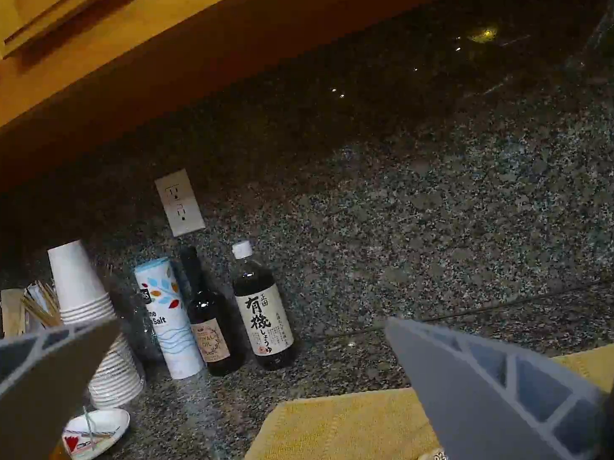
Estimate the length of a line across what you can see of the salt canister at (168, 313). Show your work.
True span ≈ 21.2 cm
Opposite edges: (149, 261), (190, 375)
Span in pixels = √((190 − 149)² + (375 − 261)²) = 121 px
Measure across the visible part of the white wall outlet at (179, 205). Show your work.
True span ≈ 11.0 cm
Opposite edges: (169, 174), (189, 232)
Span in pixels = √((189 − 169)² + (232 − 174)²) = 61 px
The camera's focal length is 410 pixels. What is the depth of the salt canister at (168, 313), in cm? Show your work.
Depth = focal length × true span ÷ span in pixels = 410 × 21.2 ÷ 121 = 71.8 cm
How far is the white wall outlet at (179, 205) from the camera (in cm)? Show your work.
Depth = focal length × true span ÷ span in pixels = 410 × 11.0 ÷ 61 = 73.9 cm
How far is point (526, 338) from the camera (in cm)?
47.6
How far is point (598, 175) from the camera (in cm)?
50.4
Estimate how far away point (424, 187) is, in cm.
59.1
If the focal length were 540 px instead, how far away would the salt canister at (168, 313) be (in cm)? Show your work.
Depth = focal length × true span ÷ span in pixels = 540 × 21.2 ÷ 121 = 94.6 cm
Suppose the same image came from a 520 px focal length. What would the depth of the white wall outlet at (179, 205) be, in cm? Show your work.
Depth = focal length × true span ÷ span in pixels = 520 × 11.0 ÷ 61 = 93.8 cm
